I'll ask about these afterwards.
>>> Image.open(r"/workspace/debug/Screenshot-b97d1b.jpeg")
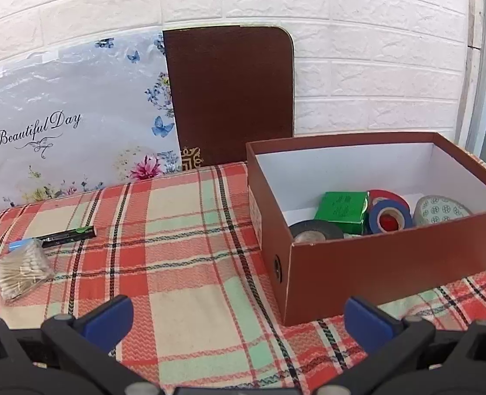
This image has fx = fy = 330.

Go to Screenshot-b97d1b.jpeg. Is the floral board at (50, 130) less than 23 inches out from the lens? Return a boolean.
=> true
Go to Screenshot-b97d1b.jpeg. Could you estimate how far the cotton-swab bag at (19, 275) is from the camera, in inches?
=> Its depth is about 11.5 inches.
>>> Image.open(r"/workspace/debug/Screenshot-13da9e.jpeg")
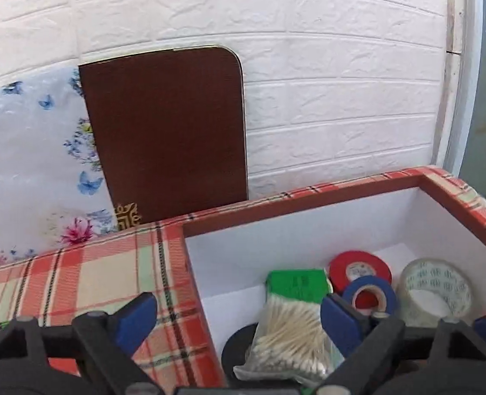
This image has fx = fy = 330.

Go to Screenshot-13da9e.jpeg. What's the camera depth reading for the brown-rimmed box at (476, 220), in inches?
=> Around 9.9 inches.
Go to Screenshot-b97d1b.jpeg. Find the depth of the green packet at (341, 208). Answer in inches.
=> Close to 14.2 inches.
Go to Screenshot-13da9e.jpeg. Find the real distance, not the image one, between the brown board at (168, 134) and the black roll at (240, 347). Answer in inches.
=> It comes to 10.5 inches.
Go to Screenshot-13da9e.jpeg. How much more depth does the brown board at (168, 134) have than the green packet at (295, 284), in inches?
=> Looks like 3.7 inches.
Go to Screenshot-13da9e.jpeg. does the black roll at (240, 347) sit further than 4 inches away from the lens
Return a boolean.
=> true
